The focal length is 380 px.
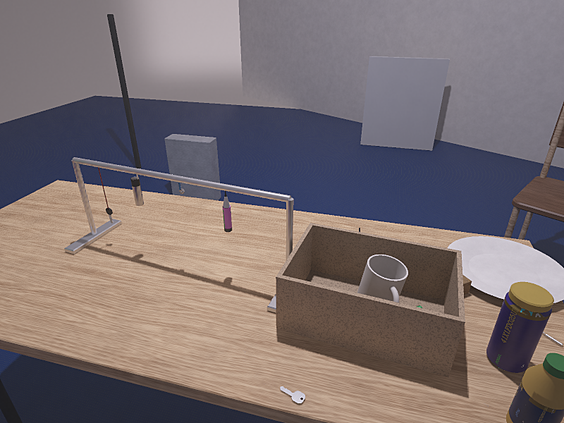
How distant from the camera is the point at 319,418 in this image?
56.1 centimetres

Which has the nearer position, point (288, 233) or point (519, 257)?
point (288, 233)

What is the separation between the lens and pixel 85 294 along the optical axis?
2.628 feet

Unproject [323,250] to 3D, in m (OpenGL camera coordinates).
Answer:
(0.089, -0.085, -0.835)

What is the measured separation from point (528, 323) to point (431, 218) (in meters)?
2.028

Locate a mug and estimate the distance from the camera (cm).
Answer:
(380, 283), 67.4 cm

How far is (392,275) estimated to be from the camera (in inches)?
28.96

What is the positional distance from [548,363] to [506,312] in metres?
0.117

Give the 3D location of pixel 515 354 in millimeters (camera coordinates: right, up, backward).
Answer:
(369, -225, -607)

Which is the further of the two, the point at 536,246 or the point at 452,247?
the point at 536,246

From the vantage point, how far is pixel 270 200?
273.2 cm

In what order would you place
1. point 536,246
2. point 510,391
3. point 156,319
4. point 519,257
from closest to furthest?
point 510,391 < point 156,319 < point 519,257 < point 536,246

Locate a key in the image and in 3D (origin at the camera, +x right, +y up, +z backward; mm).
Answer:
[294,395], at (19, -282, -589)

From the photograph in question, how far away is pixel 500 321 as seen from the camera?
24.19 inches

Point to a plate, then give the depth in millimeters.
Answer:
(507, 266), 883 millimeters

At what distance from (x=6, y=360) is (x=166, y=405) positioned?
2.290 ft

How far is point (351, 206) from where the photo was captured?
8.686 feet

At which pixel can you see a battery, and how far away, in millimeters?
(137,191), 854 millimeters

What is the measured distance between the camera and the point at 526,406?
0.512 metres

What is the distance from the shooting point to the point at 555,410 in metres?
0.490

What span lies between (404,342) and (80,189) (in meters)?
0.792
